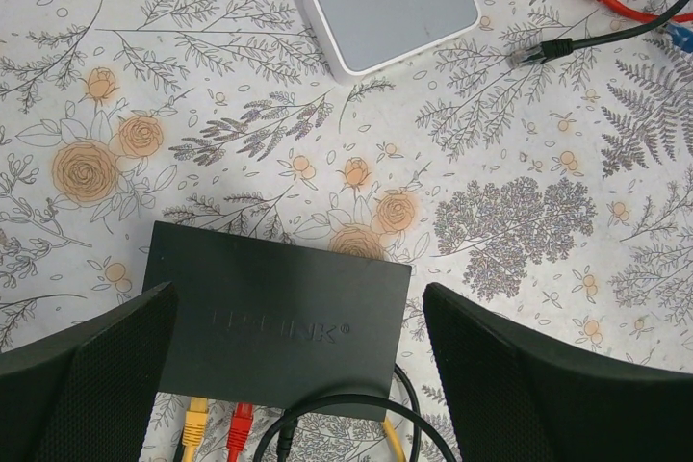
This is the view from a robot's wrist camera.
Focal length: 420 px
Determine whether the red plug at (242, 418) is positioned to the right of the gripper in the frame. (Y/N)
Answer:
N
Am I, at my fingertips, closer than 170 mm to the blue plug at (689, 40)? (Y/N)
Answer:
N
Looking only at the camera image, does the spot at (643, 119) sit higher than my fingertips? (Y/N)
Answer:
Y
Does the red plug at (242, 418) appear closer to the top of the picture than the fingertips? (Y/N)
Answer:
N
